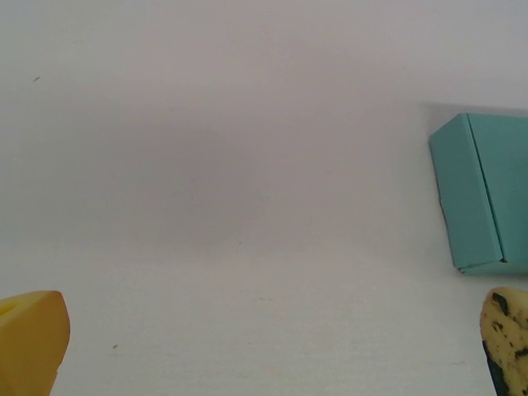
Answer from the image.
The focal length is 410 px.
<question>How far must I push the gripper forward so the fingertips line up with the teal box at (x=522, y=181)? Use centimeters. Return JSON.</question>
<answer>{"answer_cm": 16.1}</answer>
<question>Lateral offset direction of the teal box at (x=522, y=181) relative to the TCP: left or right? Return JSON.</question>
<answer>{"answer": "right"}</answer>
